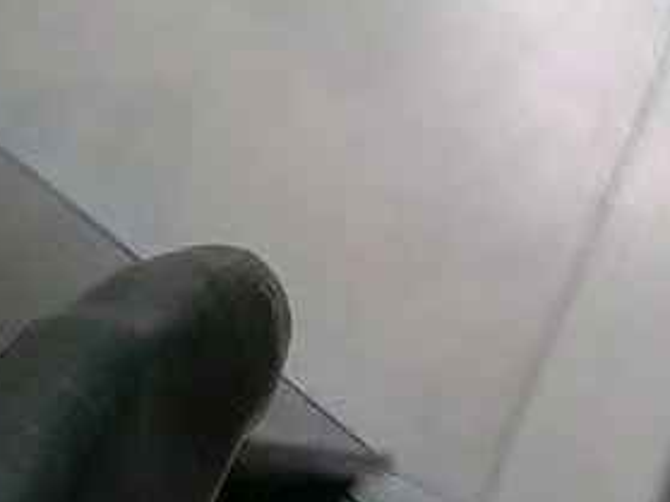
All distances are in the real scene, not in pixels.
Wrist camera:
The Euclidean distance from pixel column 183, row 118 to pixel column 335, row 373 measures twenty-six centimetres.
From the viewpoint of this photo, pixel column 541, row 150 is seventy-three centimetres away.
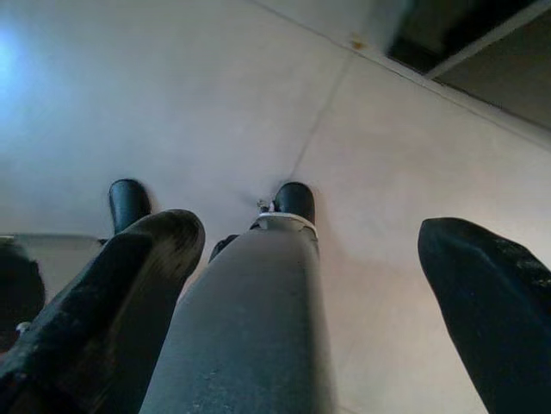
The Euclidean distance from pixel column 458, row 147 to pixel column 356, row 398 measures forty-nine centimetres.
From the viewpoint of this photo, pixel column 209, row 90 is fifty-six centimetres away.
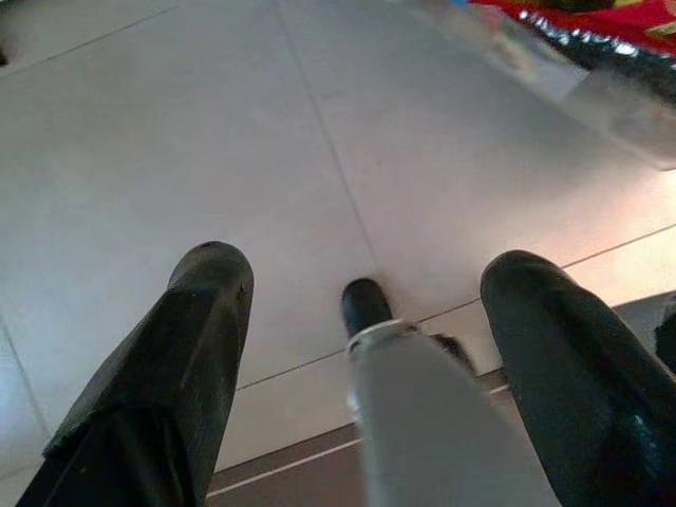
The Euclidean distance from pixel column 238, row 319 to pixel column 365, row 201 measures fifty-six centimetres.
From the viewpoint of this photo, pixel column 64, row 284 is sixty-five centimetres away.
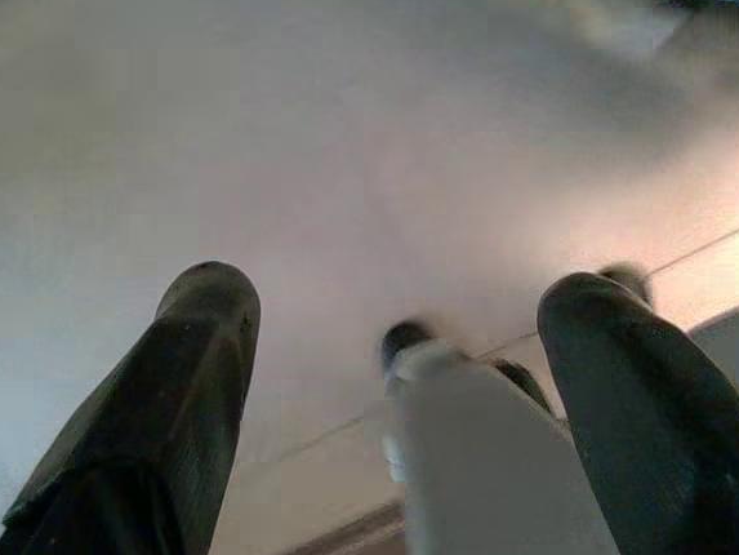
The Euclidean distance from pixel column 435, row 283 to pixel column 609, row 496 measures fifty-four centimetres.
From the viewpoint of this photo, pixel column 730, row 294 is sixty-one centimetres away.
